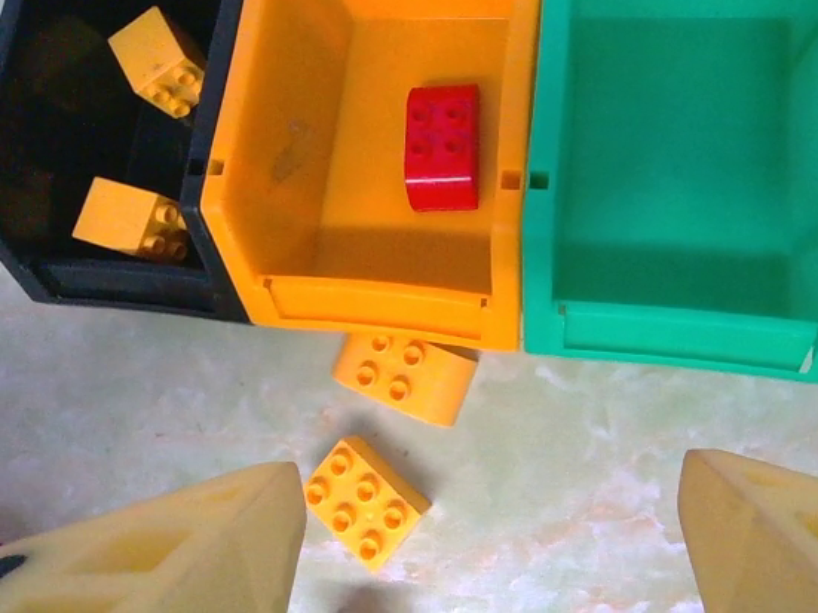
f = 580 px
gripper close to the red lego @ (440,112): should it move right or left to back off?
Right.
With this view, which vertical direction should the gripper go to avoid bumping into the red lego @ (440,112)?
Down.
